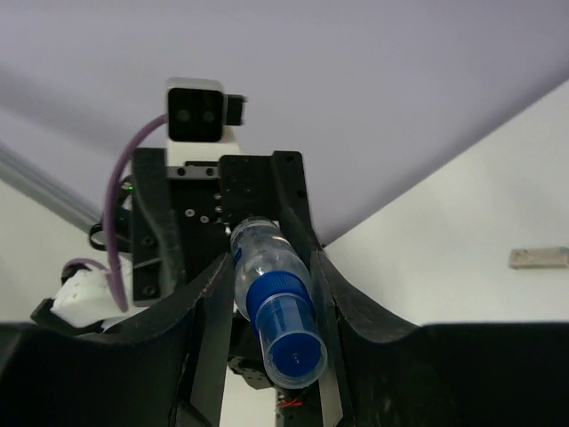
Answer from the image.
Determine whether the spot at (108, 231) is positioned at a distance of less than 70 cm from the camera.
Yes

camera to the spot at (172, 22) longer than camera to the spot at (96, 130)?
No

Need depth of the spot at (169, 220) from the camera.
Approx. 18.7 cm

